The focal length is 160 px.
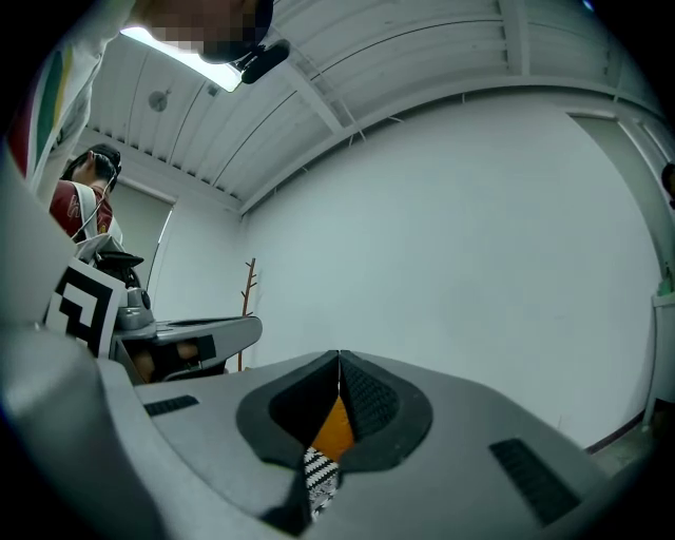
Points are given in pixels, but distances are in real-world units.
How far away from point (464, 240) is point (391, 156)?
85.2 cm

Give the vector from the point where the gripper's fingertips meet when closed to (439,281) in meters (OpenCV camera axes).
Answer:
(0.497, 0.006, 0.598)

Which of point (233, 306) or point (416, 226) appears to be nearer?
point (416, 226)

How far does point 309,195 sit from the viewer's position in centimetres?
149.1

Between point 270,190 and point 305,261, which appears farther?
point 270,190

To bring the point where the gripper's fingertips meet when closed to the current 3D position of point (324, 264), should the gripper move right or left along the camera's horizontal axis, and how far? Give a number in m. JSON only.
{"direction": "left", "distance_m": 0.099}

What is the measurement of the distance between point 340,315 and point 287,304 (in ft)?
1.71

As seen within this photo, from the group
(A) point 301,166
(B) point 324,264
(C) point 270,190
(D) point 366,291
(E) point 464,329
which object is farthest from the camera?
(C) point 270,190

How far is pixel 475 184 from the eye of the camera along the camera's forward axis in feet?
2.22

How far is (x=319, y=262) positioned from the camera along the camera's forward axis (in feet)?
3.86

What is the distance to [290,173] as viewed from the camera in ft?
5.46

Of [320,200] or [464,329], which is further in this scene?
[320,200]

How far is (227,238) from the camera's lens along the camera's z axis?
6.632ft

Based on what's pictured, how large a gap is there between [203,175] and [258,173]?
871mm

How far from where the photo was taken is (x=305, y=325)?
1.10 meters

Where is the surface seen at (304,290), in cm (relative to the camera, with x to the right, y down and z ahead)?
(-26.4, 16.5, 119.0)

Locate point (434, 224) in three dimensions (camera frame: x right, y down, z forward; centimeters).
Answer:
(51.8, -24.5, 78.0)

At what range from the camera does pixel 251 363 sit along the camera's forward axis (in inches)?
53.61

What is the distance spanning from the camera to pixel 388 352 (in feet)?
2.45

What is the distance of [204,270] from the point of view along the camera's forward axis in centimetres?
169.0

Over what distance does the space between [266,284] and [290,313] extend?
495 millimetres

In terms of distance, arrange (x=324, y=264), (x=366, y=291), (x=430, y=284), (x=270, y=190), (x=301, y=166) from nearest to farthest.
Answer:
1. (x=430, y=284)
2. (x=366, y=291)
3. (x=324, y=264)
4. (x=301, y=166)
5. (x=270, y=190)

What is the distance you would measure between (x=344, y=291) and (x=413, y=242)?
19.97 inches

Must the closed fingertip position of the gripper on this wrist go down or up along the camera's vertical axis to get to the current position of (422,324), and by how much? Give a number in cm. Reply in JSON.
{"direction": "down", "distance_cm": 21.5}

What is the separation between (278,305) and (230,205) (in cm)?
191.7

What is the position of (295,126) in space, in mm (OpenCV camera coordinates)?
(-442, -1464, 1279)

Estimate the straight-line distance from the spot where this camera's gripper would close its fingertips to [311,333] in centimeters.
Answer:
103.8
